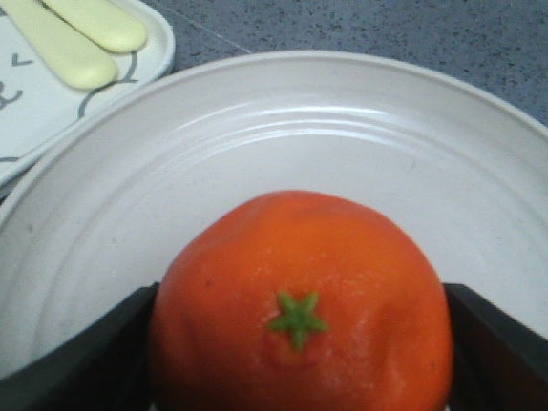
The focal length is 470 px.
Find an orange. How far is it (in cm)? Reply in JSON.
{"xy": [301, 340], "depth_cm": 7.9}
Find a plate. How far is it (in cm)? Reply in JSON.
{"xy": [500, 202], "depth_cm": 16.8}
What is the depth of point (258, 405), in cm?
7.9
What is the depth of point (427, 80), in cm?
17.2
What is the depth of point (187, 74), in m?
0.166
